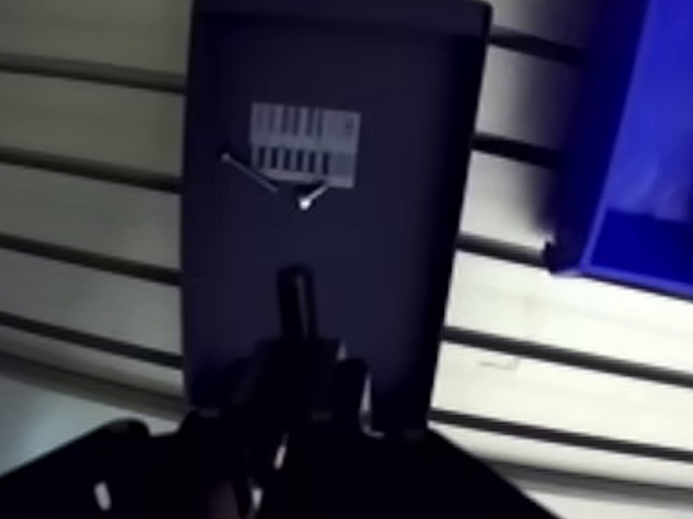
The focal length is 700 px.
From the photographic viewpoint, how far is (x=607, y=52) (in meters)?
0.264

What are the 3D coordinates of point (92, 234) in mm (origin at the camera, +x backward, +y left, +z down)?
(-357, 136, -14)

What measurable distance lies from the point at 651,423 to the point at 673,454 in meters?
0.034

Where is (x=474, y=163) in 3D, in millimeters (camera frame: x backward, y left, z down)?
(-323, -59, -45)

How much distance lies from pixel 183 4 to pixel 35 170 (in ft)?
0.396

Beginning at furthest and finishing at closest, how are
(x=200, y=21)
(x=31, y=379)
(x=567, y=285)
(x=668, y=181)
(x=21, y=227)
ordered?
(x=31, y=379), (x=21, y=227), (x=567, y=285), (x=668, y=181), (x=200, y=21)

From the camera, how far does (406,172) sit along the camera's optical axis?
12.68 inches

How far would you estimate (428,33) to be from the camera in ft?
0.981

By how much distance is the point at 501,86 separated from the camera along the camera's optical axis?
0.310 meters

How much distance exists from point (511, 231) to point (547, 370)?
0.081 meters

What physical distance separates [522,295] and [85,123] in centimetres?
23.9

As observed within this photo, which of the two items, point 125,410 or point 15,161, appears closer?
point 15,161

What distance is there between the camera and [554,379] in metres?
0.359

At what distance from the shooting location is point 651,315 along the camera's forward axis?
0.339m

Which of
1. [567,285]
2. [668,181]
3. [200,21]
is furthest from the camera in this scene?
[567,285]

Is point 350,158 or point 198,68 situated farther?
point 350,158

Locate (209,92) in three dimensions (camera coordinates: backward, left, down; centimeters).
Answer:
(-31.4, 6.4, -7.7)

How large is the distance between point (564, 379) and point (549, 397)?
0.013 meters

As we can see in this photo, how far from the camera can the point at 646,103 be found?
0.301 metres

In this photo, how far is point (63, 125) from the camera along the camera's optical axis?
0.338m

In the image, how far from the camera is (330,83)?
0.311 metres

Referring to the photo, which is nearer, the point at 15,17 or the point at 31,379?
the point at 15,17

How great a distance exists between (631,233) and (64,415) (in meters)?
0.329
